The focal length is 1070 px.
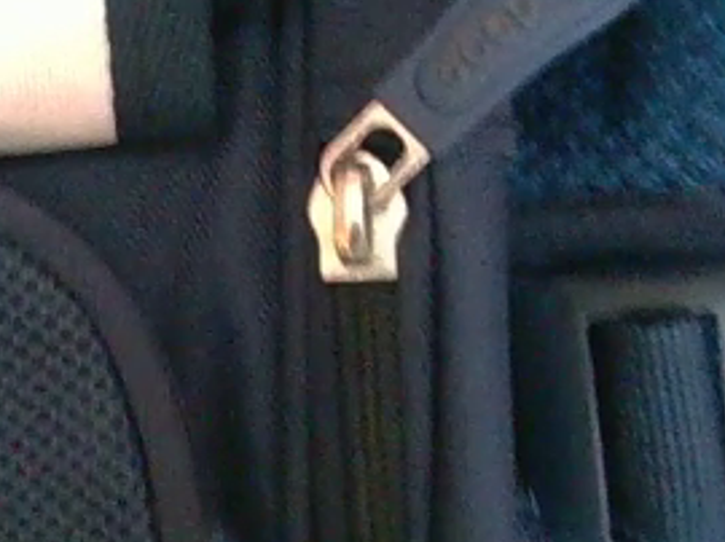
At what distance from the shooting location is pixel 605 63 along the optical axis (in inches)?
4.77

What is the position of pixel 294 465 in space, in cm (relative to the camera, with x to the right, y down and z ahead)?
(-0.7, 2.1, 11.4)

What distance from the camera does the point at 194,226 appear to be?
116 millimetres

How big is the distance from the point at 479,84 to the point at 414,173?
0.035ft

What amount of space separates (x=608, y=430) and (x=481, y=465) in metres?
0.016

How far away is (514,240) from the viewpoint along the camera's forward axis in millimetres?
126

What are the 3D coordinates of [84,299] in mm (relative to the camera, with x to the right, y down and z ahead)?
(-28, 3, 106)

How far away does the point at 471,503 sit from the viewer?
0.366 ft

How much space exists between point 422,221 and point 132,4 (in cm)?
3.7

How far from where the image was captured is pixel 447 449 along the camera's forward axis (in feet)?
0.366

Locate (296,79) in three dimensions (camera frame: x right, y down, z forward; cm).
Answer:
(-0.7, -2.0, 11.2)

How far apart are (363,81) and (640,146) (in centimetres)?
3.2

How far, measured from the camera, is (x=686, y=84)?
118mm

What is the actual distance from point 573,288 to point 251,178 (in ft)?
0.118

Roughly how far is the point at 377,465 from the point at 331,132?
3.4cm

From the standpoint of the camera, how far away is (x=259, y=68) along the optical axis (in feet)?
0.375

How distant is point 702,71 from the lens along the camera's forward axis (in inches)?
4.63

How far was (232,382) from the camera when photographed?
0.382 ft
